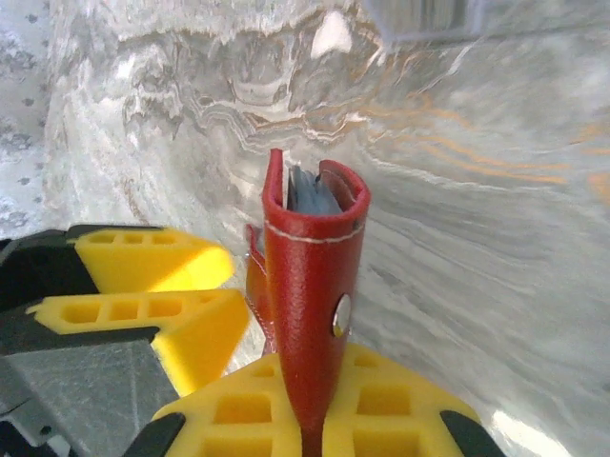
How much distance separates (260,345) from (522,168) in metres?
0.133

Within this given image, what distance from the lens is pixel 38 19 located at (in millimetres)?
531

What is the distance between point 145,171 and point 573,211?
0.859 ft

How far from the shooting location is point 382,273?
0.130m

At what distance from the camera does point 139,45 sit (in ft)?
0.928

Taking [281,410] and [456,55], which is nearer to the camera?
[281,410]

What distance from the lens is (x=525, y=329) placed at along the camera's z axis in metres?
0.099

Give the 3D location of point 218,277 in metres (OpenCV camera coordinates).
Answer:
(-0.040, 0.022, 0.169)

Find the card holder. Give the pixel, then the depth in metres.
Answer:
[310, 276], 0.054 metres

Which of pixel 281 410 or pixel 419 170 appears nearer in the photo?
pixel 281 410

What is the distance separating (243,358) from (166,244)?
69 mm

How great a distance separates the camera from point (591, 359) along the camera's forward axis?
3.50 inches

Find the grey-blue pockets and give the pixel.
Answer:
(307, 190)

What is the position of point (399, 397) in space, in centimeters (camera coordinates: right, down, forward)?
(1.7, 3.2, 6.9)

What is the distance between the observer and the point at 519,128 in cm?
10.0

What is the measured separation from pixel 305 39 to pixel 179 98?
11.3 centimetres

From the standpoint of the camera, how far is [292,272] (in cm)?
5.4

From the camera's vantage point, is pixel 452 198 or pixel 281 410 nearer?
pixel 281 410

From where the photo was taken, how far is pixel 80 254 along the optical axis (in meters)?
0.149
